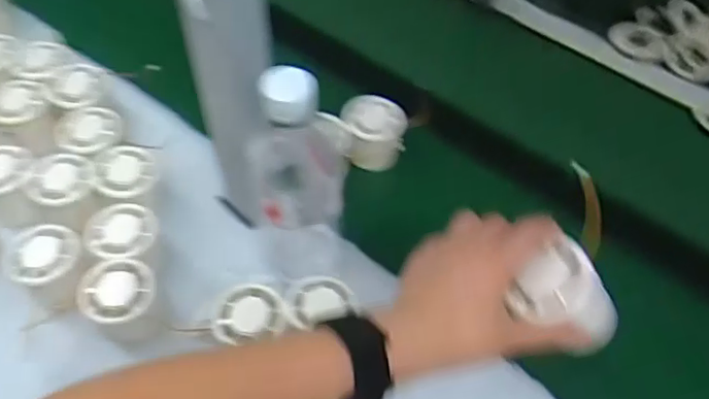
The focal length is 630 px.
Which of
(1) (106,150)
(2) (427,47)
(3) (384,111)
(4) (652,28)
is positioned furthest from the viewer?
(2) (427,47)

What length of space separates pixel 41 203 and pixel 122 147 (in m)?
0.085

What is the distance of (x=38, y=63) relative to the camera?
639mm

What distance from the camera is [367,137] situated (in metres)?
0.628

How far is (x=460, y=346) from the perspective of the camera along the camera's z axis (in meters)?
0.365

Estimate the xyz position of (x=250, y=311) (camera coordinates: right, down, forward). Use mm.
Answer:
(-81, 87, 490)

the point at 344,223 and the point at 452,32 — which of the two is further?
the point at 452,32

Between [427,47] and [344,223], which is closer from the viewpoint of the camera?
[344,223]

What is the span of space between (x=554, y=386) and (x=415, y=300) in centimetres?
50.8

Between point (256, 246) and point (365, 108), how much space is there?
178 mm

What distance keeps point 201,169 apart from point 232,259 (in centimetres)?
9.8

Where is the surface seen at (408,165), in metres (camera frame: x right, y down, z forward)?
(0.060, -0.038, 0.708)

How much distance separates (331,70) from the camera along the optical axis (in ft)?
2.417

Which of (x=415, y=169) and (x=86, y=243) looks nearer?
(x=86, y=243)

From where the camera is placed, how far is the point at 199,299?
569 mm

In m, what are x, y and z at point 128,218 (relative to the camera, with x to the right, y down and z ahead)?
(-0.195, 0.016, 0.540)

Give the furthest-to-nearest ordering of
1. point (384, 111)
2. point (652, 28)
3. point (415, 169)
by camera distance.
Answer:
point (652, 28) > point (415, 169) > point (384, 111)

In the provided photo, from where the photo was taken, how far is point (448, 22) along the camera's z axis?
87.4cm

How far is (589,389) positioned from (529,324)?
1.518ft

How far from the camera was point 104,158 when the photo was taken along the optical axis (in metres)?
0.573

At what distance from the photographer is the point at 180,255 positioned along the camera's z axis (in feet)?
1.938

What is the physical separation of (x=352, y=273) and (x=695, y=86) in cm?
47.2

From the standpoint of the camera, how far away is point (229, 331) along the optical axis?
487 millimetres
